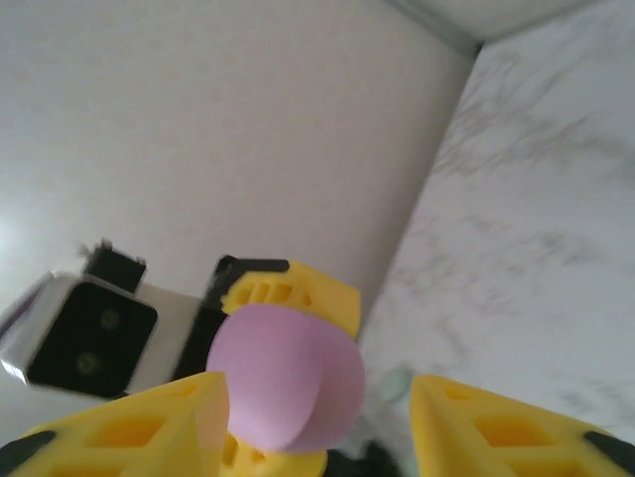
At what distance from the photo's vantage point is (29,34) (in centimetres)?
55.2

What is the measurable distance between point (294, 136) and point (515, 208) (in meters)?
0.392

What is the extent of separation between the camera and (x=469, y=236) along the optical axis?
0.599m

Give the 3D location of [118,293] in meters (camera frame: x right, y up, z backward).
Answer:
(-0.081, -0.021, -0.159)

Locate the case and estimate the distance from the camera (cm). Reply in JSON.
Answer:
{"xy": [288, 383], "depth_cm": 10.8}

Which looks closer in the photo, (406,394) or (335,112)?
(406,394)

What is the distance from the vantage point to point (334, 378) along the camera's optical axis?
106 millimetres

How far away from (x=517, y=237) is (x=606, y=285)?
0.136m

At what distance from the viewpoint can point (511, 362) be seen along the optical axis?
1.520 feet

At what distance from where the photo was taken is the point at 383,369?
679 millimetres

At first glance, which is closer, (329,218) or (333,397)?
(333,397)

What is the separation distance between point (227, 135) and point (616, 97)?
1.814 feet

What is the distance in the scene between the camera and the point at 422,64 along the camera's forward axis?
781 millimetres

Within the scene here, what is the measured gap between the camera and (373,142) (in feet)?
2.547

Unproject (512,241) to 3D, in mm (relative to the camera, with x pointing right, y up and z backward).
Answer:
(261, -1, -522)

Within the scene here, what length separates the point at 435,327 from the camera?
600 mm

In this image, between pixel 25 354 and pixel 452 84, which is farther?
pixel 452 84

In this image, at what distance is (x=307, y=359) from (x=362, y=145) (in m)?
0.704
